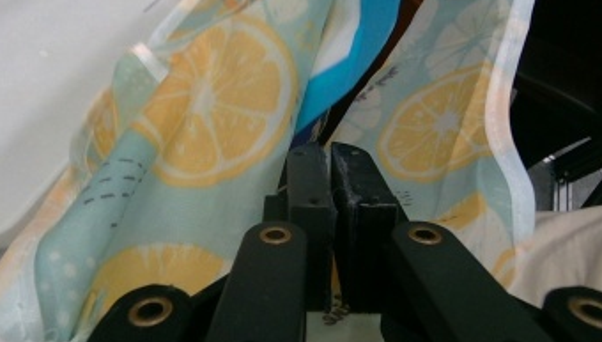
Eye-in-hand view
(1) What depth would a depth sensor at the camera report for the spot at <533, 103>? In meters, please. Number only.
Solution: 0.465
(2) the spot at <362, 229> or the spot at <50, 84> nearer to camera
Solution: spot at <362, 229>
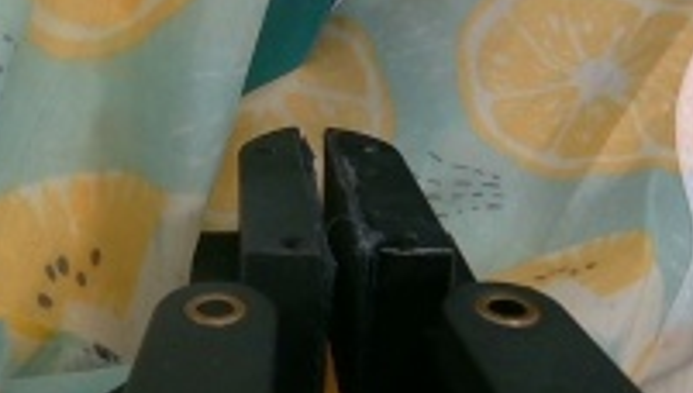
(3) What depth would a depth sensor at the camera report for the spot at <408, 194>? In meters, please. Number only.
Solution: 0.094
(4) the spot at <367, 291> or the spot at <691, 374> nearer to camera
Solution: spot at <367, 291>
